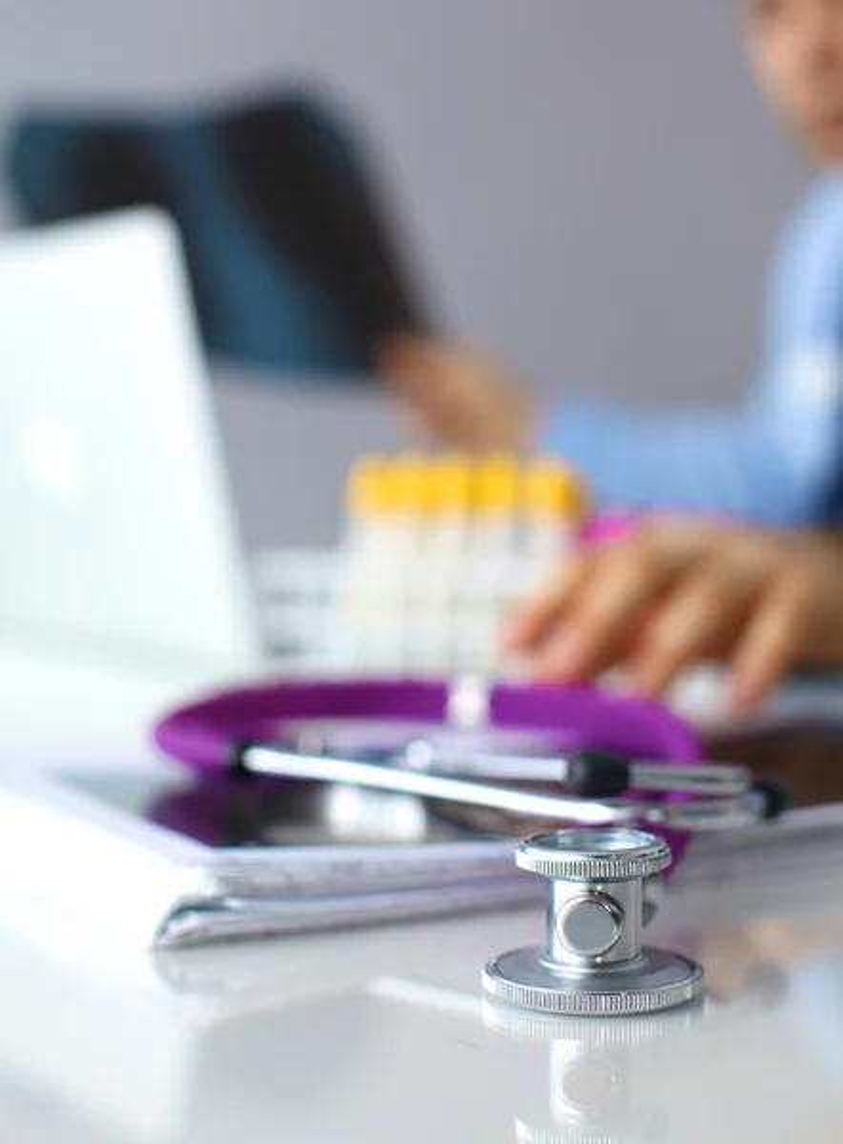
width (the stethoscope chest piece) = 4 centimetres
straight-line distance the stethoscope chest piece at (594, 931) to the stethoscope ear tube at (515, 796) = 5 centimetres
